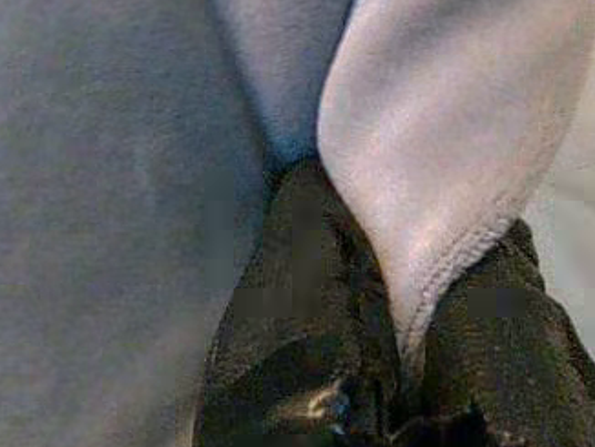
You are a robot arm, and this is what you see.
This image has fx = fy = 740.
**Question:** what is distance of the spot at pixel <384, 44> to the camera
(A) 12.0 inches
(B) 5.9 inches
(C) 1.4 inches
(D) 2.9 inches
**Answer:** D

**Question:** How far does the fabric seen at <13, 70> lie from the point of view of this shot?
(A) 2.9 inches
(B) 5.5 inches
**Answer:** A

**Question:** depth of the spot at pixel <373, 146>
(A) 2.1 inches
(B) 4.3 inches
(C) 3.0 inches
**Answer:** C

